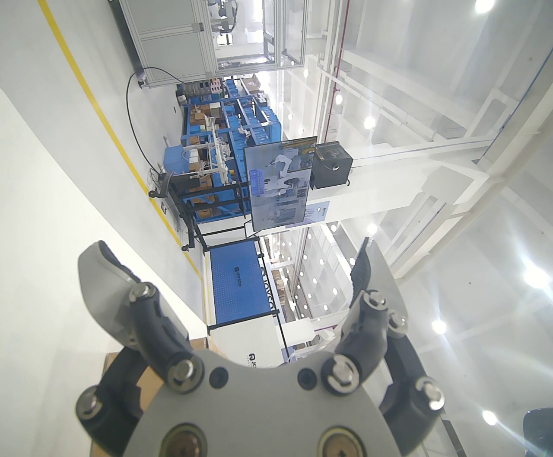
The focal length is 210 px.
Is the spot at <295, 118> nearer the camera than the spot at <274, 18> is? Reply YES or NO.
NO
I want to know how far the spot at <391, 296> is from the camera. Round it.
9 centimeters
I want to know how far the spot at <448, 322> is from the camera. Round it.
421 centimeters
hey which is further back, the spot at <211, 53> or the spot at <239, 243>
The spot at <239, 243>
how far is the spot at <274, 18> from the spot at <295, 118> in real life
Round it.
286 centimeters
Taking depth into account, what's the distance between the spot at <239, 243> and the spot at <448, 322>? Round it.
476 centimeters
